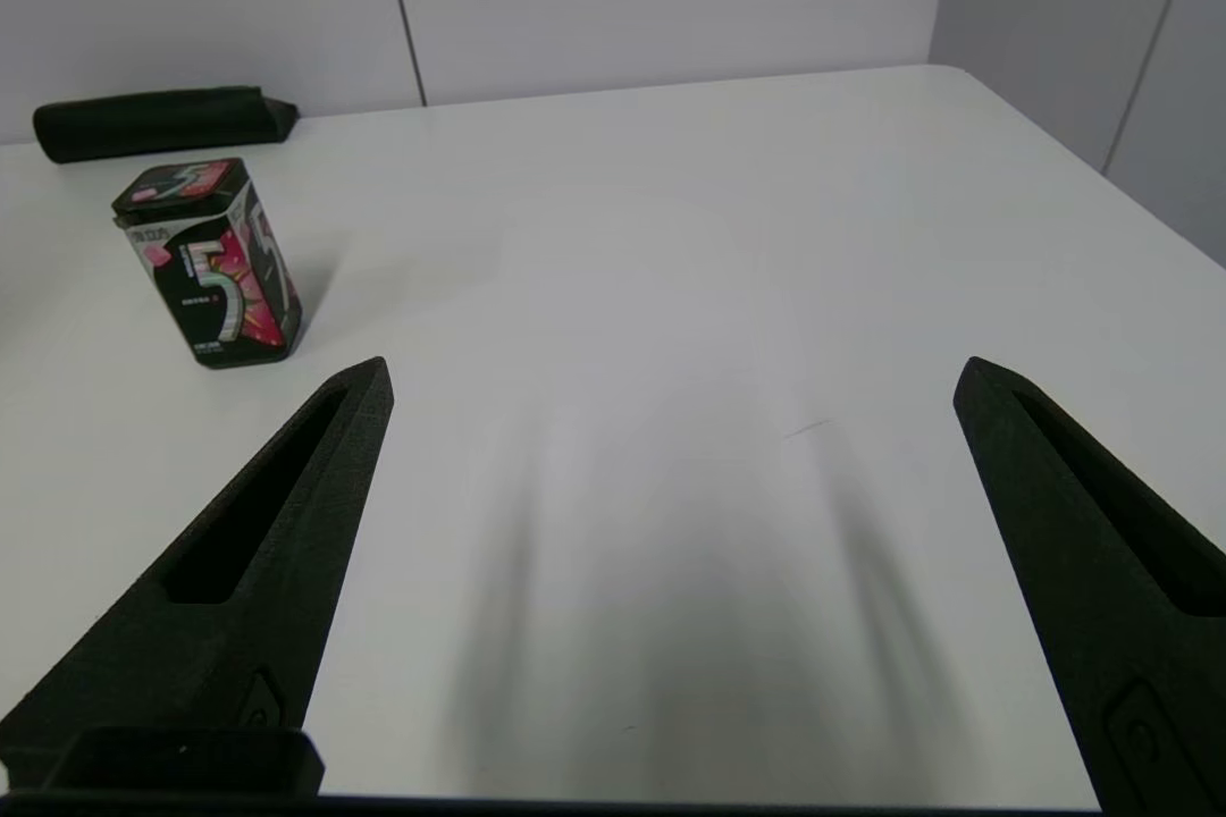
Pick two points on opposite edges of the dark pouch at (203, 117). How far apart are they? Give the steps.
Physical size ≈ 18.1 cm
Opposite edges: (35, 135), (297, 108)
Size in pixels = sqrt((297 - 35)^2 + (135 - 108)^2) = 263 px
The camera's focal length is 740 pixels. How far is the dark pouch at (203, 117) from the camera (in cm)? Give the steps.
Depth = focal length * physical size / size in pixels = 740 * 18.1 / 263 = 50.9 cm
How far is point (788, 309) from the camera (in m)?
0.326
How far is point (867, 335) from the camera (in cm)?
30.9
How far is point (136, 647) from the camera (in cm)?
7.6
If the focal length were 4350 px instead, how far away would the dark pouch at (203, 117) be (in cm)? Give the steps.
Depth = focal length * physical size / size in pixels = 4350 * 18.1 / 263 = 299.4 cm
